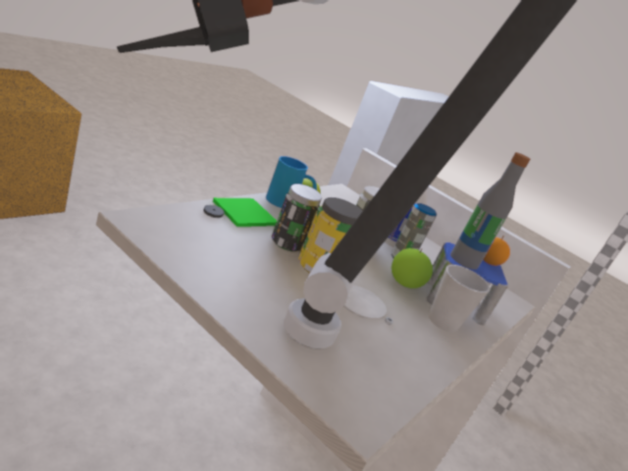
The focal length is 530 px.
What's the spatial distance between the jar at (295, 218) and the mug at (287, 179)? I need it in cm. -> 20.0 cm
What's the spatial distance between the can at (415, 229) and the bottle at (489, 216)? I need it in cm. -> 18.9 cm
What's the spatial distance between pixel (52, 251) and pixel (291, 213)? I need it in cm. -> 160.6 cm
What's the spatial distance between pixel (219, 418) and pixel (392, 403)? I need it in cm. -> 115.3 cm
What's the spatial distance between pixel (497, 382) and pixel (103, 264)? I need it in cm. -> 189.7 cm
